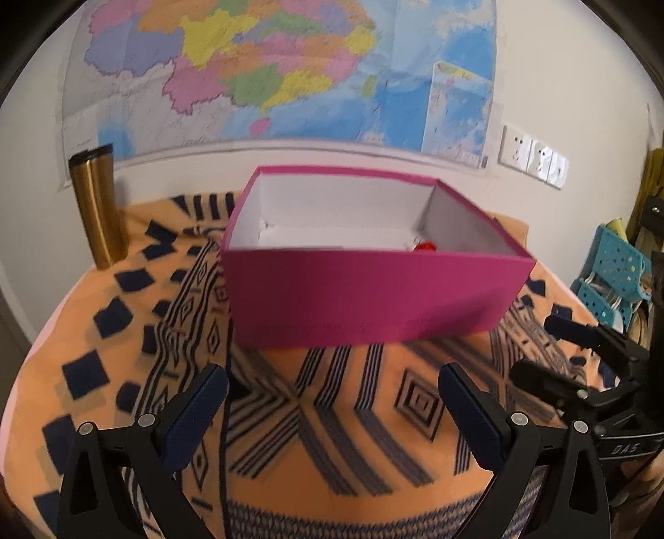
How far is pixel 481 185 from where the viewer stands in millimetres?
421

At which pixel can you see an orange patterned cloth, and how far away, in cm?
(332,418), 17.8 cm

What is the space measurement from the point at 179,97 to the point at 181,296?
33.8cm

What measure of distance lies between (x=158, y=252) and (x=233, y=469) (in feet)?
1.132

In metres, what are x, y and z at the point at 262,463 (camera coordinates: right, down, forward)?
(-0.049, 0.119, 0.143)

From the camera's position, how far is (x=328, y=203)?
38.4cm

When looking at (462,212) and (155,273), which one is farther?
(462,212)

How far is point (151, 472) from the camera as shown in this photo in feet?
0.129

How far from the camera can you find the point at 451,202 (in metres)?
0.347

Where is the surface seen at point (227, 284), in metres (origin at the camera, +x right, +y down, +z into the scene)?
(-0.076, -0.006, 0.173)

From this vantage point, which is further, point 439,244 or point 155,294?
point 439,244

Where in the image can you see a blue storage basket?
(613, 269)

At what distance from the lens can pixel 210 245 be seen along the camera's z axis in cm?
36.1

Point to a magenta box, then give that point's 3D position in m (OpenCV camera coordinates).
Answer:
(364, 298), at (0.024, 0.005, 0.198)

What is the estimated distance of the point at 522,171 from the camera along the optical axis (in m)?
0.393

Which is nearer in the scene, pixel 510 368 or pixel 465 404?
pixel 465 404

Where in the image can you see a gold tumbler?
[98,207]

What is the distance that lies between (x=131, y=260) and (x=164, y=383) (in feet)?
0.840

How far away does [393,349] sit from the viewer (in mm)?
240

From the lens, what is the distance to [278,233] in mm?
381

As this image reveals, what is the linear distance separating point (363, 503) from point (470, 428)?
0.109m
